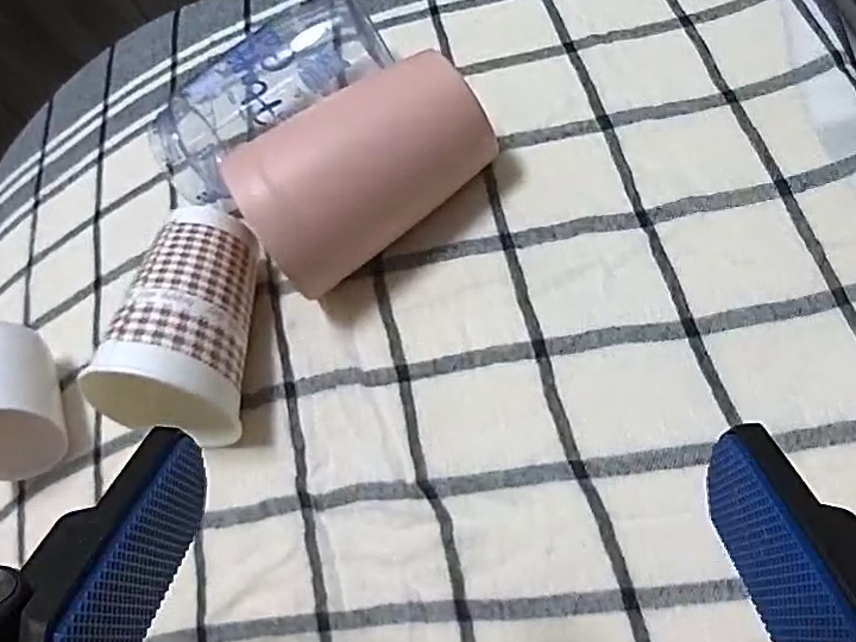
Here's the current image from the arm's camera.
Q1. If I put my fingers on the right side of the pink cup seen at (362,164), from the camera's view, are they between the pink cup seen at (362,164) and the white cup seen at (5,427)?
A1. No.

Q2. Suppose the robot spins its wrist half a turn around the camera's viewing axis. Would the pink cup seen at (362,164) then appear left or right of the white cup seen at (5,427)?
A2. Left.

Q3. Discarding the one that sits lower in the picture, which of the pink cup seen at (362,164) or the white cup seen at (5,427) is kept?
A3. The pink cup.

